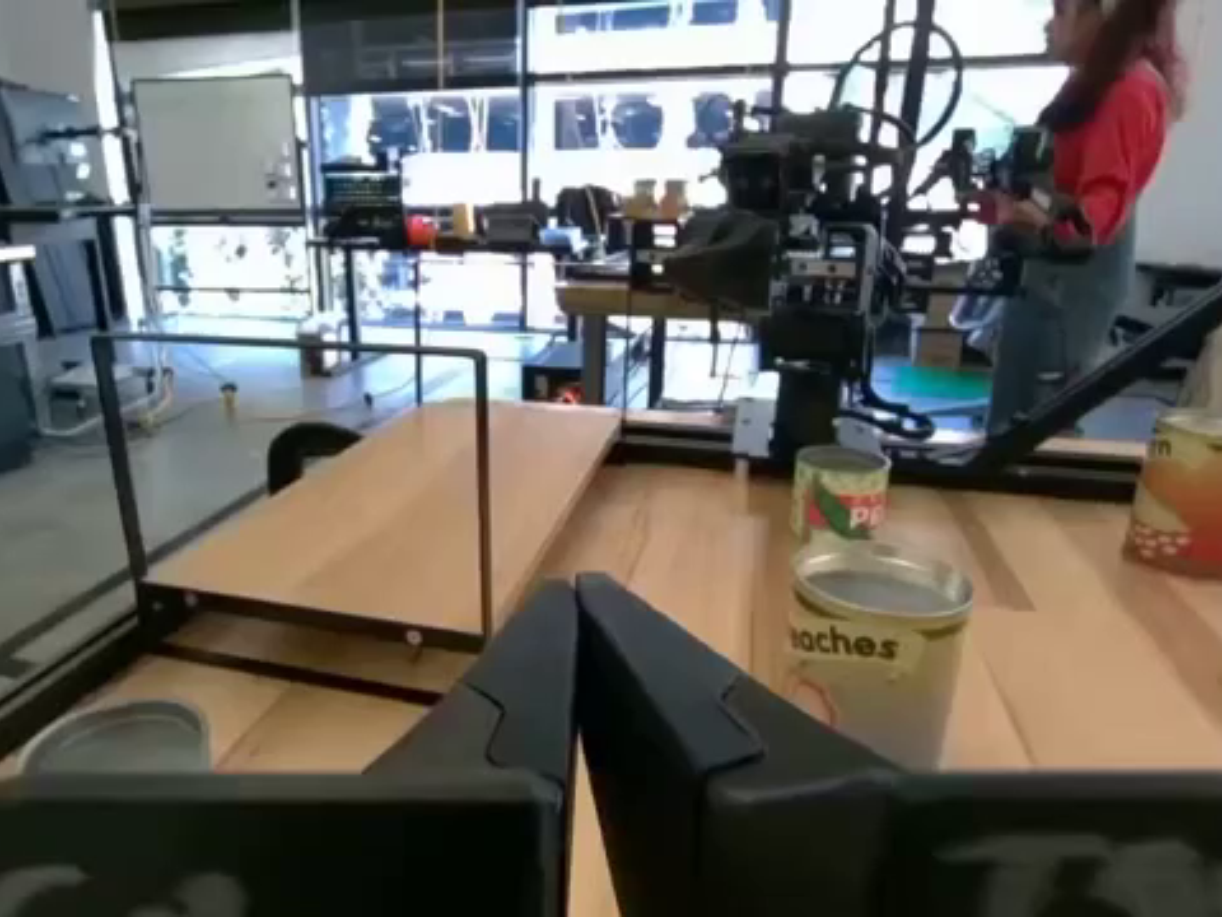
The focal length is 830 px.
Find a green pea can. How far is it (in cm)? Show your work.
Pixel: (843, 475)
Edges: (793, 494), (884, 494)
Apparent size = 884 - 793 = 91 px
Actual size ≈ 6.1 cm
Distance = focal length × actual size / apparent size = 830 × 6.1 / 91 = 55.6 cm
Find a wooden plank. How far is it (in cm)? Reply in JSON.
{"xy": [357, 546], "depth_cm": 49.0}
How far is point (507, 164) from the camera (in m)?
4.231
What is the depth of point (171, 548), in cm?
265.0
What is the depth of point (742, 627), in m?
0.485
